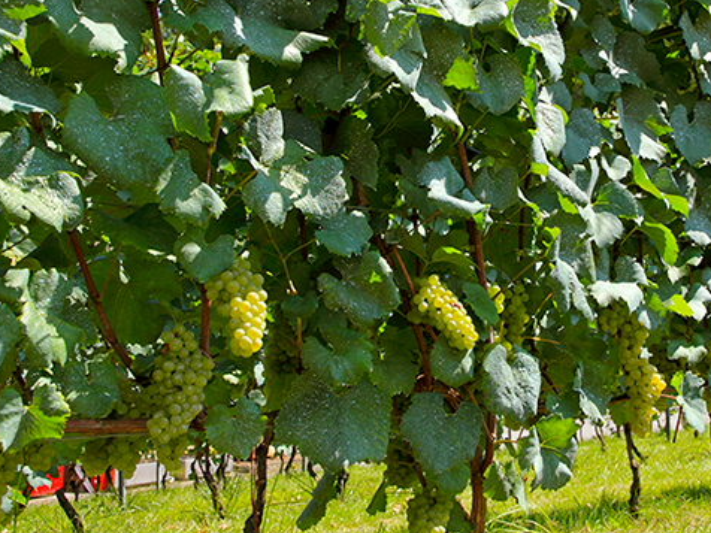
Query: From the camera, how far is the green grape bunch located at [177, 394]?
Result: It's about 6.6 feet away.
Query: Does the green grape bunch located at [177, 394] fit in 0.42 feet of space side to side? Write 1 for yes and 0 for no.
Result: 1
Query: How far does the green grape bunch located at [177, 394] extend at its longest?
Result: 0.7 feet or so.
